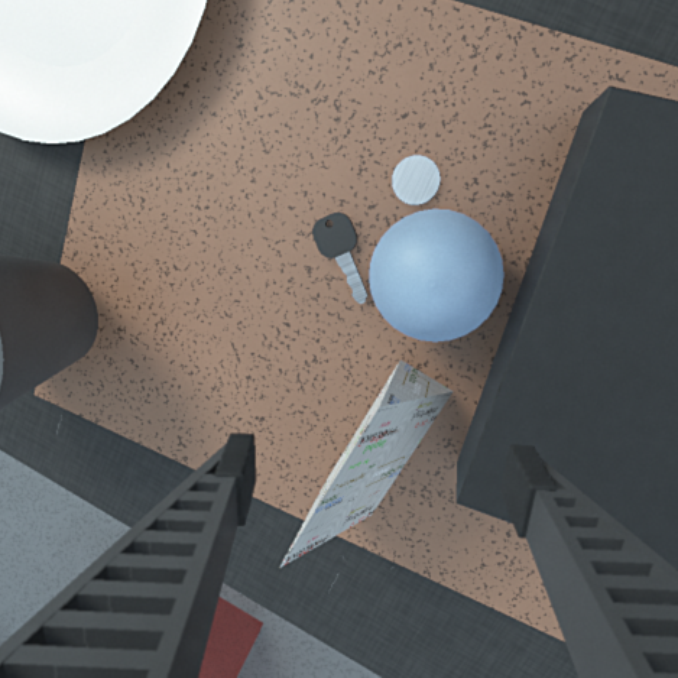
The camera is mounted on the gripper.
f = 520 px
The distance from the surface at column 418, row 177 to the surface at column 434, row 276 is 7.0 cm.
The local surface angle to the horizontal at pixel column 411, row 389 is 90 deg.
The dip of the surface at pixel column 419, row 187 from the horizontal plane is 0 deg.
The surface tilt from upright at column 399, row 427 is 23 deg.
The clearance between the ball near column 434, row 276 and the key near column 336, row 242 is 1.6 cm.
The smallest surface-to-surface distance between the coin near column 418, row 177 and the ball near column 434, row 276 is 1.4 cm.
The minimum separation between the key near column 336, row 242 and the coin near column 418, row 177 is 2.5 cm.
